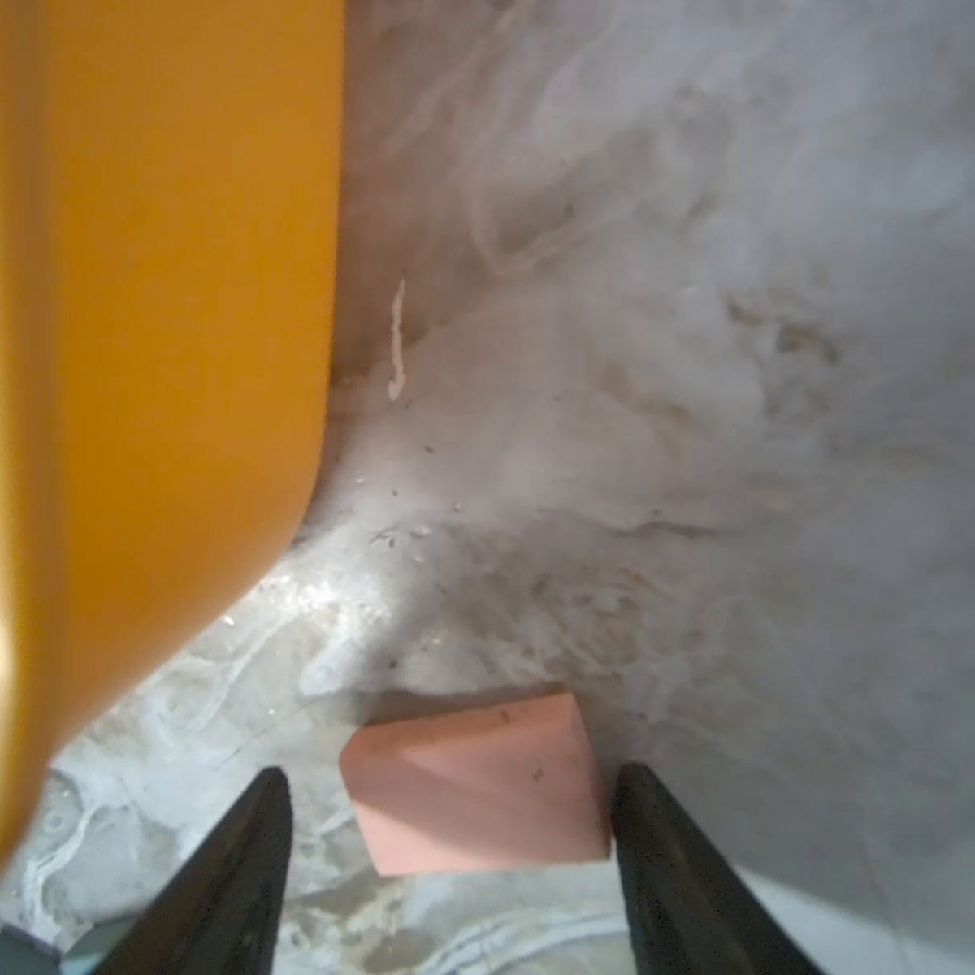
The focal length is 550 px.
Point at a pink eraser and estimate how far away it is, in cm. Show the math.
Location: (474, 790)
Opposite edges: (356, 815), (599, 773)
Span in pixels = sqrt((599 - 356)^2 + (815 - 773)^2) = 247 px
Actual span: about 4.5 cm
Depth = focal length * actual span / span in pixels = 550 * 4.5 / 247 = 10.0 cm
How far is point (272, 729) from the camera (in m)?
0.116
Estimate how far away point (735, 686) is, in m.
0.088
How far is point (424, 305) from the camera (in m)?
0.089
